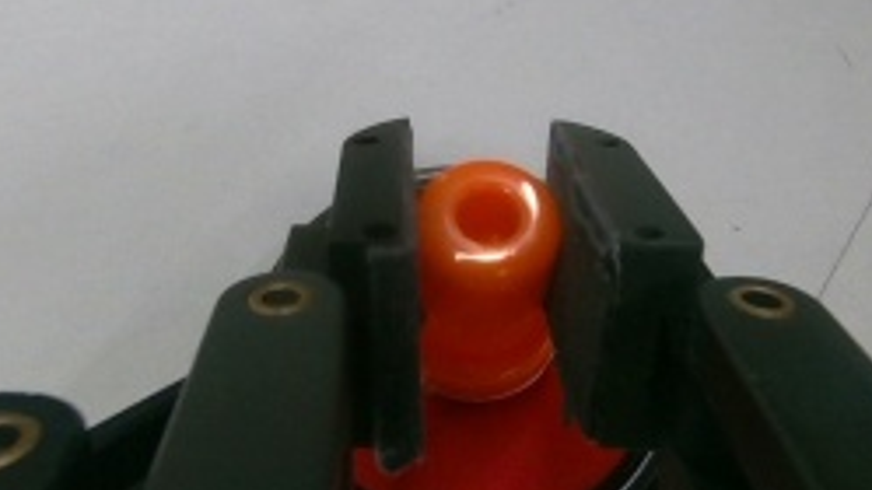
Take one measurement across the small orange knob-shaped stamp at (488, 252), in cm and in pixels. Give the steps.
Physical size ≈ 3.2 cm
Edges: (488, 162), (488, 400)
Apparent size = 400 - 162 = 238 px
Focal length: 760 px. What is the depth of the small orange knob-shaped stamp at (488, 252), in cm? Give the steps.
Depth = focal length · physical size / apparent size = 760 · 3.2 / 238 = 10.2 cm
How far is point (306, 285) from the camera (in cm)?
7.5
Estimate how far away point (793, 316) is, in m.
0.07
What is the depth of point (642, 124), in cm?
15.4
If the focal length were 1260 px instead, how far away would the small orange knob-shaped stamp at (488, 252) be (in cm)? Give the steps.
Depth = focal length · physical size / apparent size = 1260 · 3.2 / 238 = 16.9 cm
